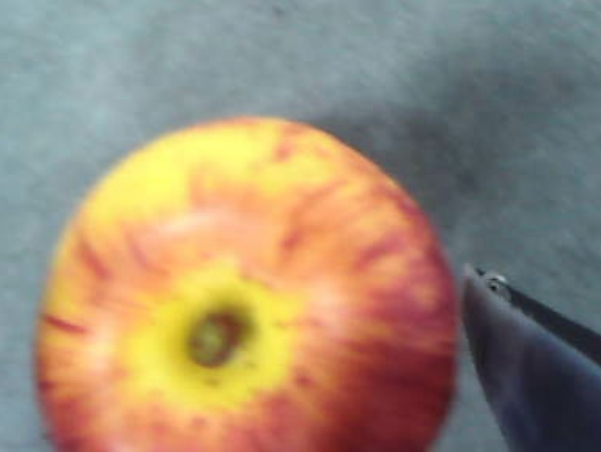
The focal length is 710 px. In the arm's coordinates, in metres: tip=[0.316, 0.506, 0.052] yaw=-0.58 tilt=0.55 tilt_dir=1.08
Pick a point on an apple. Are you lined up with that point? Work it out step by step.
Apple: pixel (246, 309)
Spot straight below the gripper: (233, 284)
Gap right in the picture ≈ 0.003 m
Gap up in the picture ≈ -0.003 m
Picture right, in the arm's axes = (cos(yaw), sin(yaw)) = (cos(-0.58), sin(-0.58)) = (0.836, -0.548)
Picture up, in the arm's axes = (-sin(yaw), cos(yaw)) = (0.548, 0.836)
Move = gap right · picture right + gap up · picture up = 0.003 · (0.836, -0.548) + (-0.003) · (0.548, 0.836) = (0.001, -0.004) m
Target = tip + move = (0.316, 0.506) + (0.001, -0.004) = (0.317, 0.502) m
Distance to move = √(0.001² + (-0.004)²) = 0.004 m
Lined up (within 0.02 m)? 0.004 < 0.02, so yes
